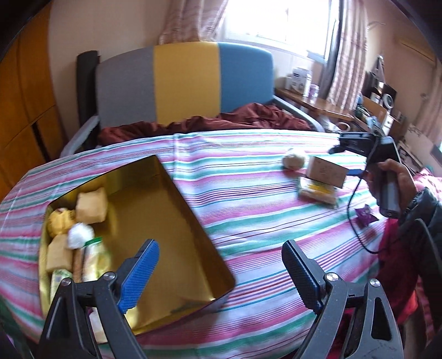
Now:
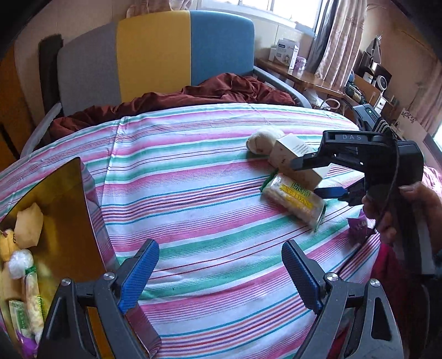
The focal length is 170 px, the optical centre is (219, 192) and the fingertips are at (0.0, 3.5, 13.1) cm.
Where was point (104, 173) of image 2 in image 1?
[171, 172]
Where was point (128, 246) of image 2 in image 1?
[202, 221]
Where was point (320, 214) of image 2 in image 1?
[335, 205]
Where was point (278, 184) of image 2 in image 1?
[306, 184]
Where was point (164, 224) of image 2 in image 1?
[230, 206]
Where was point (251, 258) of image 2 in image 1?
[291, 228]
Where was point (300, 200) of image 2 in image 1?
[325, 192]
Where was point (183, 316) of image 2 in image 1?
[249, 266]
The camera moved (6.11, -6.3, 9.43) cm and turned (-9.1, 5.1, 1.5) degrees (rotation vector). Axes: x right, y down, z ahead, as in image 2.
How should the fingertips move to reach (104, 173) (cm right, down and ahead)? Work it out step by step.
Same point in image 1: (171, 172)
Lens distortion: too large to triangulate
Depth ≈ 23.8 cm
Right of the camera ≈ -19.6 cm
Down from the camera ≈ -3.3 cm
From the fingertips = (right, down, depth) − fingertips = (-19.6, -3.3, 23.8) − (0.0, 3.5, 13.1) = (-19.6, -6.8, 10.7) cm
If I closed now, would that point be between the fingertips? no
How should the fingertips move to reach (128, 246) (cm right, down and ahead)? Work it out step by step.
Same point in image 1: (202, 221)
Lens distortion: too large to triangulate
Depth ≈ 18.3 cm
Right of the camera ≈ -11.5 cm
Down from the camera ≈ 6.7 cm
From the fingertips = (right, down, depth) − fingertips = (-11.5, 6.7, 18.3) − (0.0, 3.5, 13.1) = (-11.5, 3.2, 5.2) cm
If I closed now, would that point be between the fingertips? no
